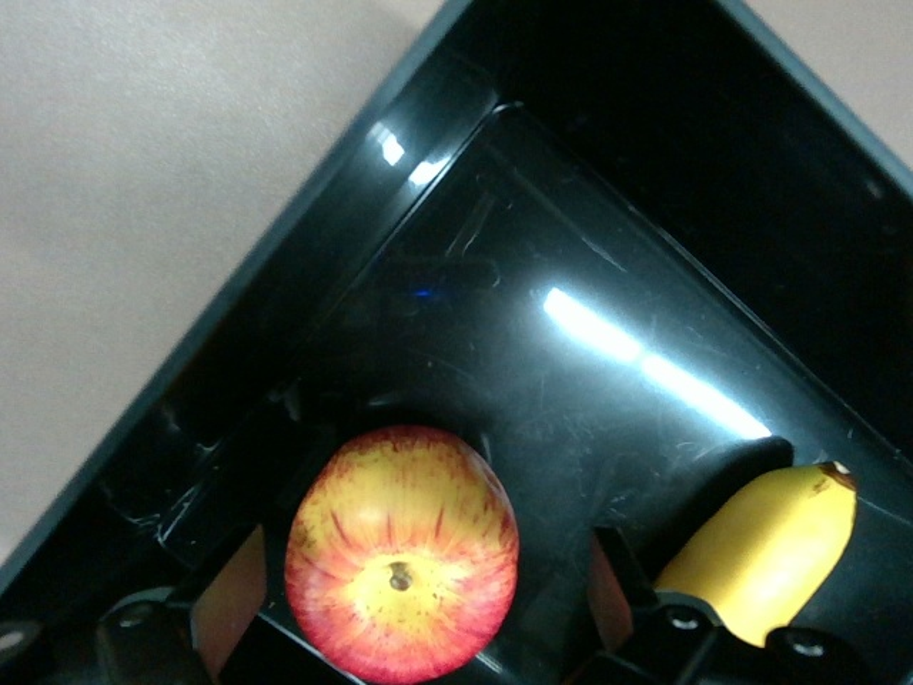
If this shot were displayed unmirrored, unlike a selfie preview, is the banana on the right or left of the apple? right
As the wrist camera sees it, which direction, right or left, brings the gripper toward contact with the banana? right
